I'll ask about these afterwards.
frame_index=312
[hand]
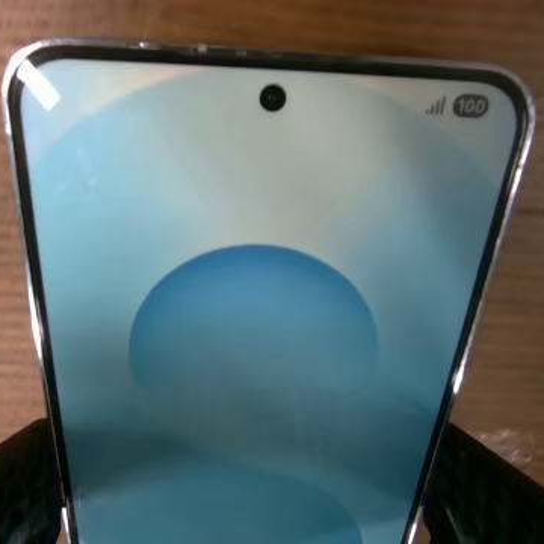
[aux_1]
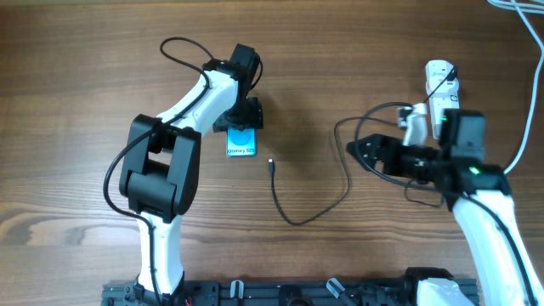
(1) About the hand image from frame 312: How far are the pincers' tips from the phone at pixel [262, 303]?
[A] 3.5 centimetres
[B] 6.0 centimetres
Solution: A
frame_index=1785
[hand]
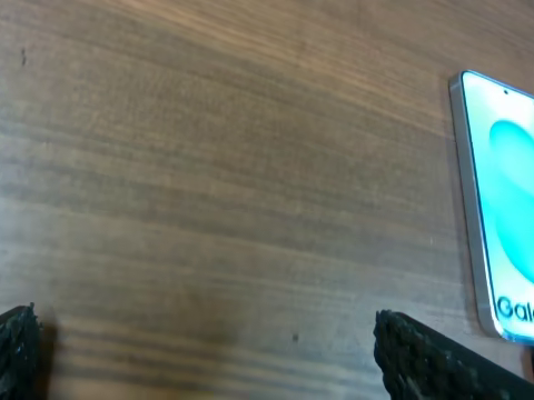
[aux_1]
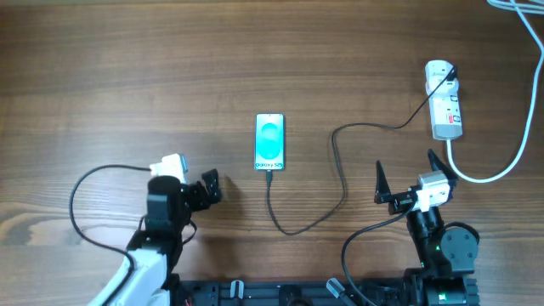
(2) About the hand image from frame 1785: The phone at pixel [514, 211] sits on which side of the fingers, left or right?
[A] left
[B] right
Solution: B
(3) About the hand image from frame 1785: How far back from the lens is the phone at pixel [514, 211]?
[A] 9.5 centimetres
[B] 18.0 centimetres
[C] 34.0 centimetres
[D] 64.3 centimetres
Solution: B
